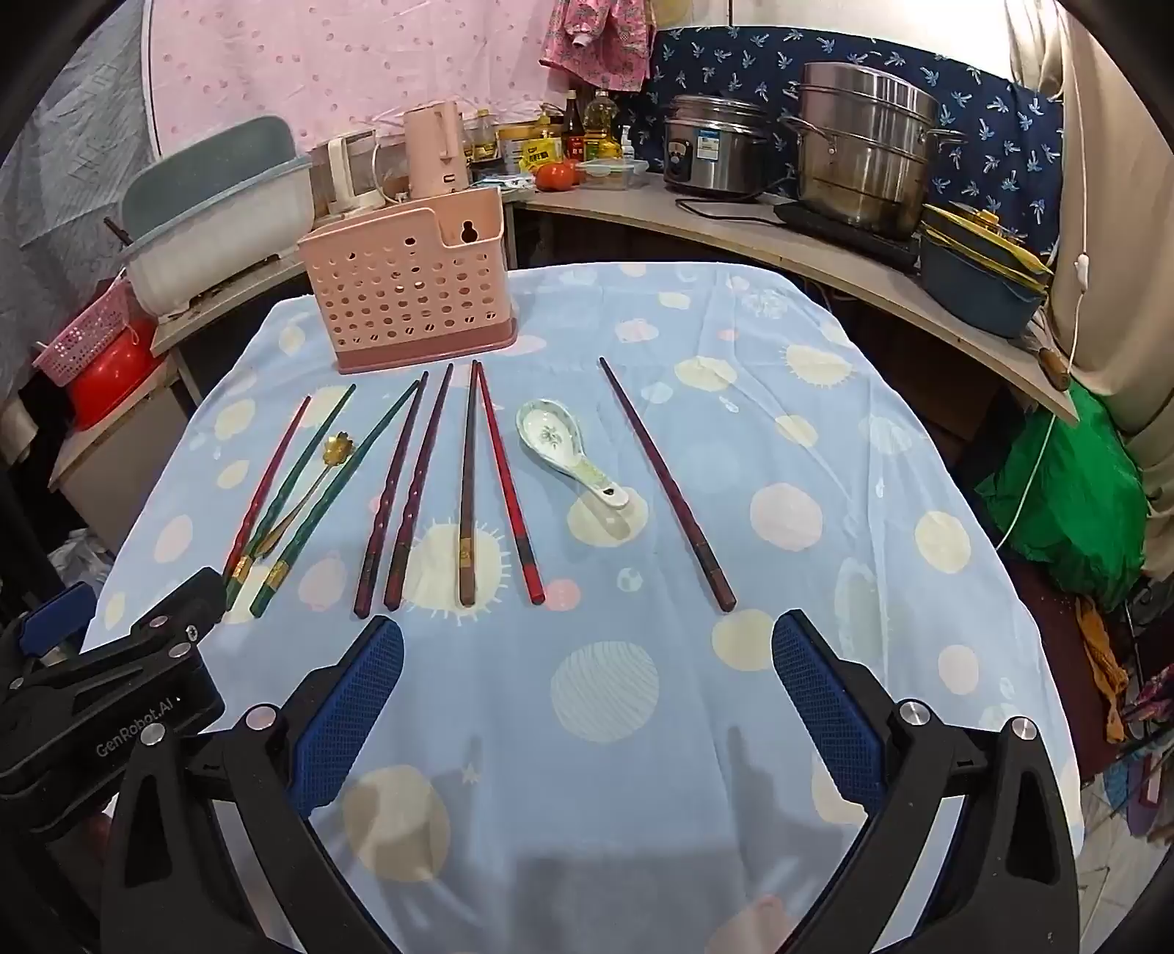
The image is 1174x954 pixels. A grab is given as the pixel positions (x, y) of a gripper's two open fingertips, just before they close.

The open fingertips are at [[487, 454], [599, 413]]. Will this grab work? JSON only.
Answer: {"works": true}

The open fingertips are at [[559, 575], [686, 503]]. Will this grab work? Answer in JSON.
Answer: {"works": false, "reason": "slips"}

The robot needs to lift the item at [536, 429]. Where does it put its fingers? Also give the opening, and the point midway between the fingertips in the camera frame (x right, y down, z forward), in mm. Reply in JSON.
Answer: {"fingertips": [[514, 465], [594, 425]], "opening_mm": 64, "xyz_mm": [-23, -33, 299]}

